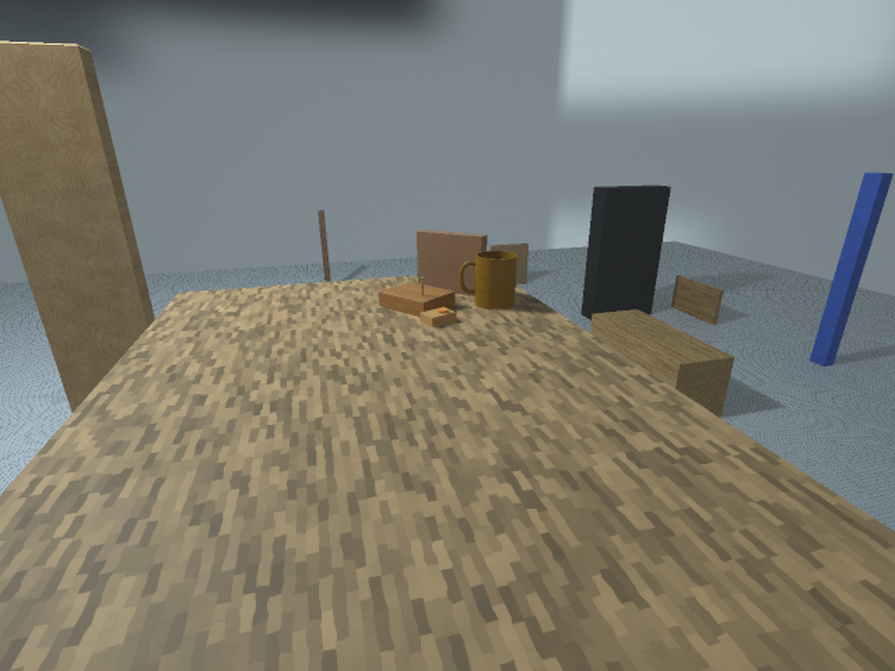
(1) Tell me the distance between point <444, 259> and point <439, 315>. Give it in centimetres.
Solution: 24.3 cm.
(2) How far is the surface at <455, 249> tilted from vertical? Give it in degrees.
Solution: 0°.
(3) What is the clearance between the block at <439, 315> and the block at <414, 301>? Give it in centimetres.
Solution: 1.4 cm.
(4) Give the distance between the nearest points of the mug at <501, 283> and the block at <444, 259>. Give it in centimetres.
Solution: 1.4 cm.
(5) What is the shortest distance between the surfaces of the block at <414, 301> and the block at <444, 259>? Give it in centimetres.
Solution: 6.3 cm.
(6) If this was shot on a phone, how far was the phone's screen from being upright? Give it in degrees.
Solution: 21°.
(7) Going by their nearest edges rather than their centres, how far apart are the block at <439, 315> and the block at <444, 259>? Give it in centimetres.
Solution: 16.1 cm.
